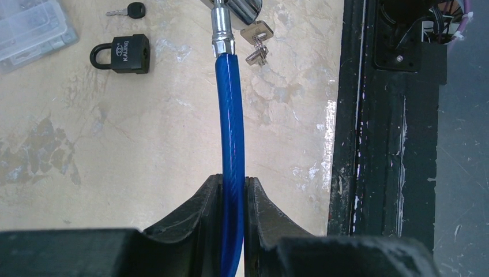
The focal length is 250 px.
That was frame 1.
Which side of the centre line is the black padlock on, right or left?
left

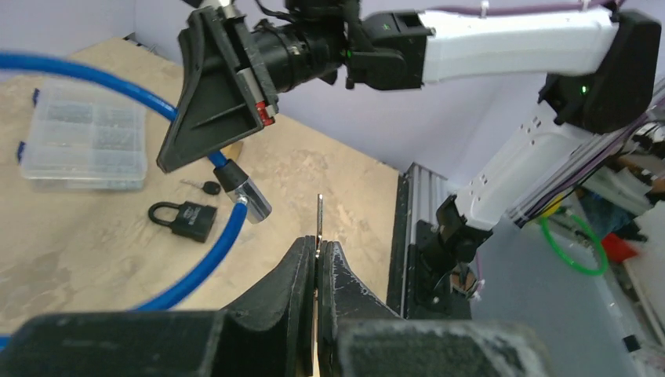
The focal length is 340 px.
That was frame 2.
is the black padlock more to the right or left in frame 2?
left

